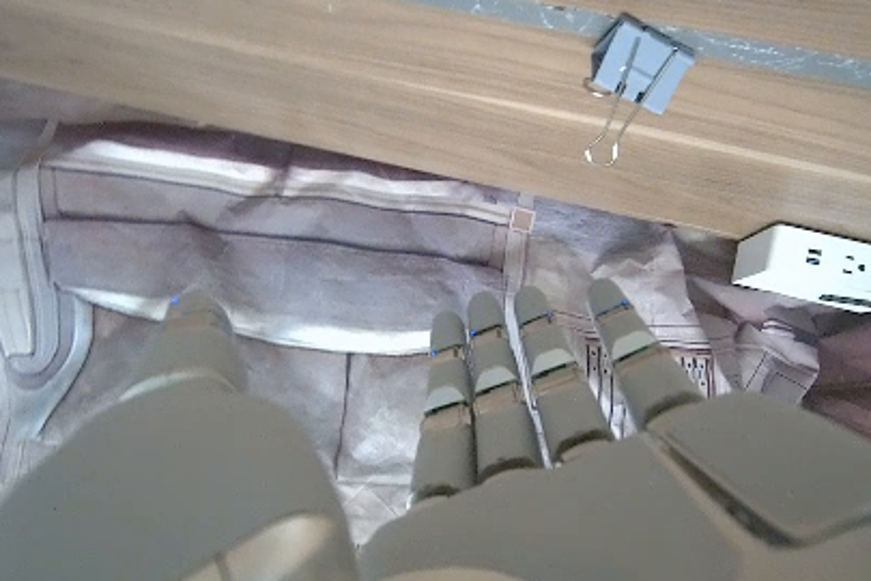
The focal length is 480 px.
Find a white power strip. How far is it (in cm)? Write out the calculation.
Position in the image: (854, 276)
Opposite edges: (819, 301), (834, 236)
Size in pixels = sqrt((834 - 819)**2 + (301 - 236)**2) = 67 px
Physical size ~ 6.4 cm
Depth = focal length * physical size / size in pixels = 480 * 6.4 / 67 = 45.9 cm
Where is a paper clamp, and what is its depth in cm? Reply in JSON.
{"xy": [639, 61], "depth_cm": 28.0}
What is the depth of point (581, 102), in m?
0.354
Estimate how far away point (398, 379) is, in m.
0.588
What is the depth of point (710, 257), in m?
0.550
